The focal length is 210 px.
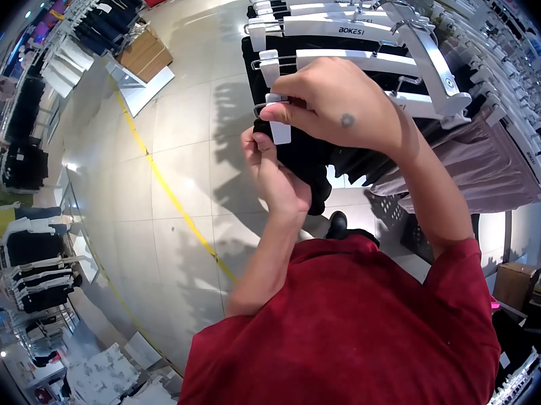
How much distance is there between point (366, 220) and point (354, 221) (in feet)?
0.310

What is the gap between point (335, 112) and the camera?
0.479 feet

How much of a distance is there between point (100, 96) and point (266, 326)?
3.200m

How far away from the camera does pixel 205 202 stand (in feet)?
5.152

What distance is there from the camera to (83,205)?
192.9 centimetres

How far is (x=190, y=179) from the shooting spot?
1.599 meters

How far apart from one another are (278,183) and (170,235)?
5.398ft

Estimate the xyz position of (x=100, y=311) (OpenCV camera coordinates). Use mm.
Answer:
(-2061, 1308, 1598)

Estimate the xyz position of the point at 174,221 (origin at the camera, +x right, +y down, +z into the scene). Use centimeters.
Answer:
(-81.2, 15.5, 161.9)

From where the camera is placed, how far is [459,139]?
12.78 inches

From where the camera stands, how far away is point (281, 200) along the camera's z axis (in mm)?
246

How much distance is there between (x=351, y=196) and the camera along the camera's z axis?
54.60 inches

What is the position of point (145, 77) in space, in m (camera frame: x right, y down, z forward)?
(-1.285, -1.303, 1.560)

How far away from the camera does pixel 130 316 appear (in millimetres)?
1629

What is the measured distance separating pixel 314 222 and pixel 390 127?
1304 millimetres

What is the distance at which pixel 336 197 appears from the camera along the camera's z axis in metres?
1.422
